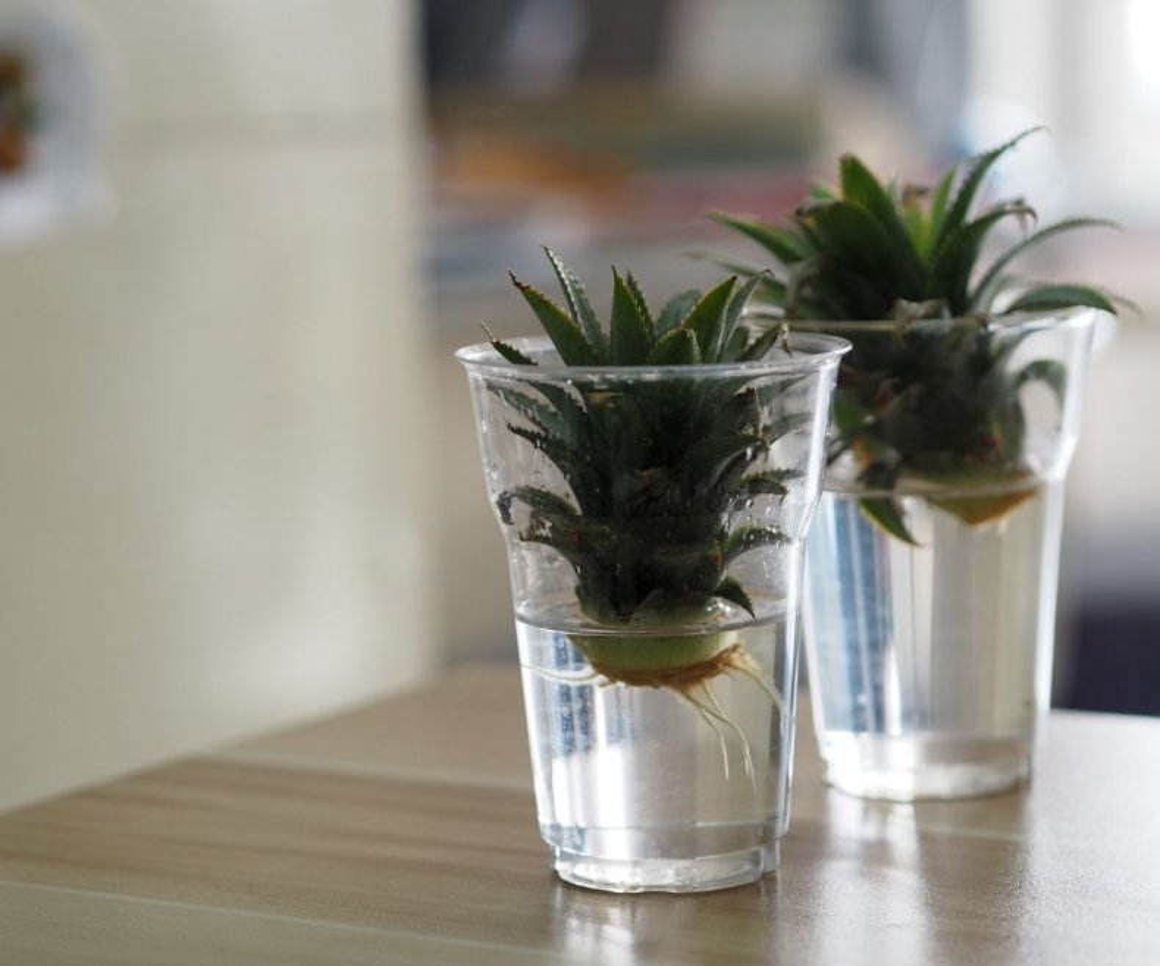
1. Camera-to-pineapple crown at (906,248) range in centimetres?
About 78.8 centimeters
2. From this vantage point, how far off is the pineapple top leaves at (909,287) in centimetres?
About 79.1 centimeters
3. Quick one: depth of the spot at pixel (595,819) in centimetres?
About 72.8 centimeters
